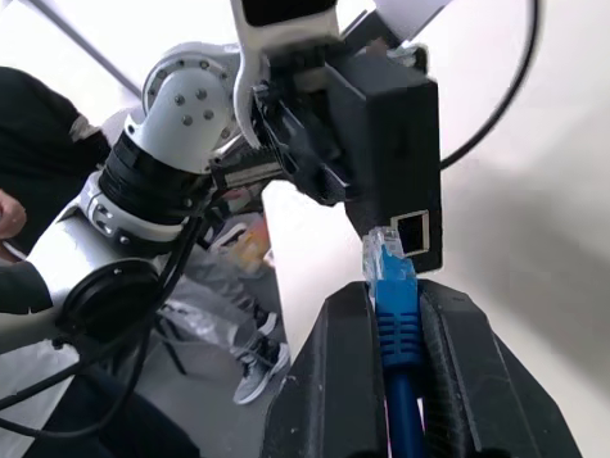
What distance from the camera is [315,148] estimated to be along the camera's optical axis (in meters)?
0.16

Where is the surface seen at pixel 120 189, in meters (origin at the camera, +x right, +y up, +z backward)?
(-0.105, 0.022, -0.298)

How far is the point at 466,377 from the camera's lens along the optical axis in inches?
2.47

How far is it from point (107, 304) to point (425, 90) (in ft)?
0.77

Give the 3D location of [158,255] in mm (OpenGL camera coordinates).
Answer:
(-90, -17, -319)

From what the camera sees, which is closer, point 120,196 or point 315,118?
point 315,118

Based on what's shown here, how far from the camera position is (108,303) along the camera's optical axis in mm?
297

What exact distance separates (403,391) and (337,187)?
0.299 ft

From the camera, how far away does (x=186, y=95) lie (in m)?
0.27

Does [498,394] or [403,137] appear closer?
[498,394]

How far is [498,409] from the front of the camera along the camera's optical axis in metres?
0.06

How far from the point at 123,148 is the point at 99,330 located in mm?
107

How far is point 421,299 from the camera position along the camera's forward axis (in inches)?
3.33

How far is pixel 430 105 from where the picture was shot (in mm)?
131

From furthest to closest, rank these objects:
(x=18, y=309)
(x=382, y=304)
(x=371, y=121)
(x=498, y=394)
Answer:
(x=18, y=309), (x=371, y=121), (x=382, y=304), (x=498, y=394)

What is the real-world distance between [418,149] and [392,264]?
0.175ft

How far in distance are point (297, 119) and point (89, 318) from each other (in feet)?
0.63

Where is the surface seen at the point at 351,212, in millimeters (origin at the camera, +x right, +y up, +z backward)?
(16, 5, -171)

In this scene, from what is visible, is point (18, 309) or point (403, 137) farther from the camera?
point (18, 309)

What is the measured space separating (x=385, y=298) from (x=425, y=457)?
0.03 meters

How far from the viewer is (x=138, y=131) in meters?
0.29

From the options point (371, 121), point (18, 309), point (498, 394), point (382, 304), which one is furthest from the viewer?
point (18, 309)

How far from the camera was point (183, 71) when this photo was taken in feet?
0.89
